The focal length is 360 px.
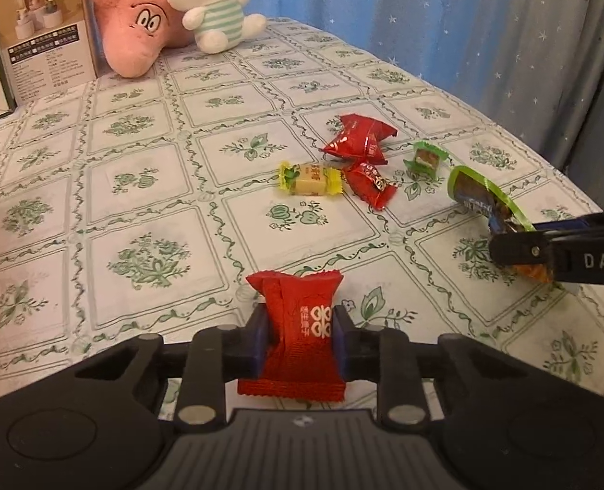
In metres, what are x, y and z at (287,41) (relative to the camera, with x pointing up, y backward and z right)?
(0.310, -0.487, -0.022)

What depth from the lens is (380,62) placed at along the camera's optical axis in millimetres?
427

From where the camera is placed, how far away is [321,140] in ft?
0.988

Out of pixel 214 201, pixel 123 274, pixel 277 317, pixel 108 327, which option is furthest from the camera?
pixel 214 201

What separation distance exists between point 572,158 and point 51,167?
1366 millimetres

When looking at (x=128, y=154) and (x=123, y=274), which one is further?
(x=128, y=154)

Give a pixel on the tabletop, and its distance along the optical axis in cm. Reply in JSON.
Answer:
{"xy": [144, 191], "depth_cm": 24.8}

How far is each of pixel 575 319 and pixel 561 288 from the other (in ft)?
0.084

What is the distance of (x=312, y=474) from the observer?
0.048 meters

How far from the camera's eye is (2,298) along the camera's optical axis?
0.176 metres

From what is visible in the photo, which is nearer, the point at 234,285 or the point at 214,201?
the point at 234,285

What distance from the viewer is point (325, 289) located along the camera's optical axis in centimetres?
15.4

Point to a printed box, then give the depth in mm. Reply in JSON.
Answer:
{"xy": [45, 30], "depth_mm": 319}

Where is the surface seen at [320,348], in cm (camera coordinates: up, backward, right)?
(-4.1, -13.7, 0.7)

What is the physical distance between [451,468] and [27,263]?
26.2 cm

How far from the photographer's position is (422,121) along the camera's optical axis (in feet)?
1.099

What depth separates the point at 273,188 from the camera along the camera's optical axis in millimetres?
253

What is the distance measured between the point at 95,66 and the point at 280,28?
0.327 metres

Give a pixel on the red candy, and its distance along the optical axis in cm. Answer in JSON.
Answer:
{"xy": [300, 335], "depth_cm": 13.9}

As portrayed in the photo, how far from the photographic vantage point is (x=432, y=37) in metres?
0.727
